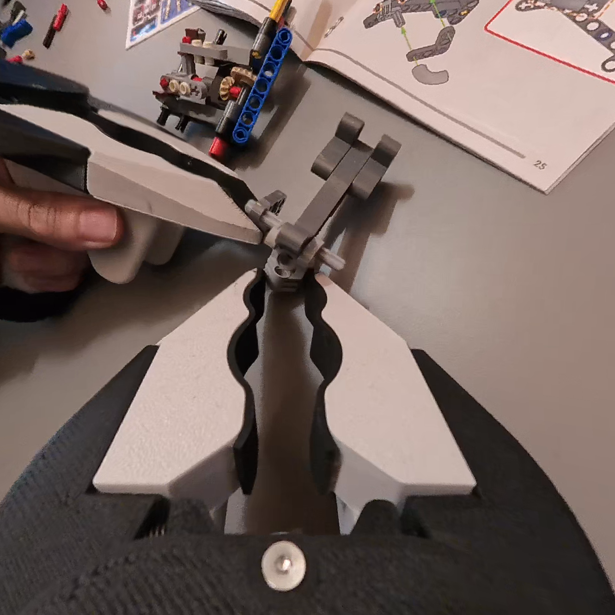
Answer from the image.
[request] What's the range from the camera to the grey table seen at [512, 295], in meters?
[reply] 0.130 m
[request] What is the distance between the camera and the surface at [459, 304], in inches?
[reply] 5.3 in
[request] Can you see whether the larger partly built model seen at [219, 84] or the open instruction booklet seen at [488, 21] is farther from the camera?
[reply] the larger partly built model
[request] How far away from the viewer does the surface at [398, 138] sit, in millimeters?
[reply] 162 mm
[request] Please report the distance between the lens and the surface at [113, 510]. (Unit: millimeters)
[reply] 58 mm
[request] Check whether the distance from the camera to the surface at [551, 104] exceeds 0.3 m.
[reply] no
